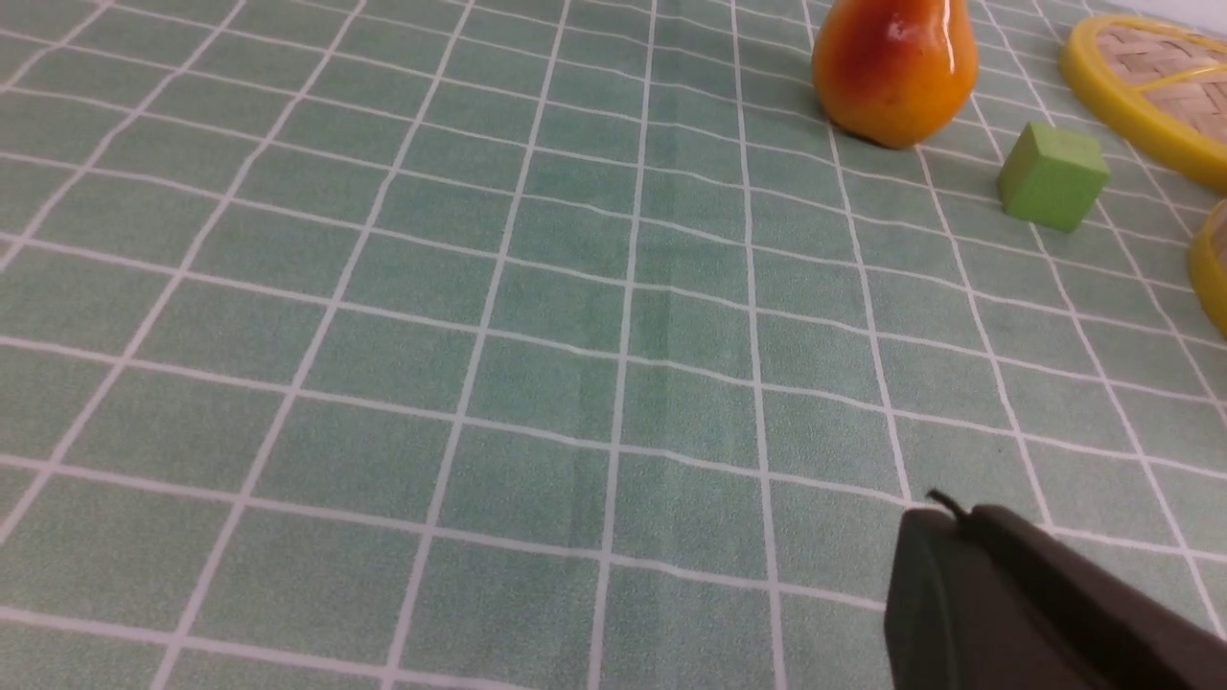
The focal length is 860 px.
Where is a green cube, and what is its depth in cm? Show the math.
Pixel: (1053, 175)
Edge pixels: (1037, 224), (1071, 129)
Size in the image = √((1071 - 1037)² + (224 - 129)²) = 101 px
True size ≈ 4.7 cm
Distance = focal length · true size / size in the image = 860 · 4.7 / 101 = 40.0 cm
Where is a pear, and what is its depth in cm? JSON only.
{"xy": [895, 68], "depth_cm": 39.8}
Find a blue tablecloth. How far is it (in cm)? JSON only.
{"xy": [536, 382], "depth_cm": 27.6}
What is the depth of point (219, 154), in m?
0.323
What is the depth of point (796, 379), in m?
0.304
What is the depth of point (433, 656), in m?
0.206
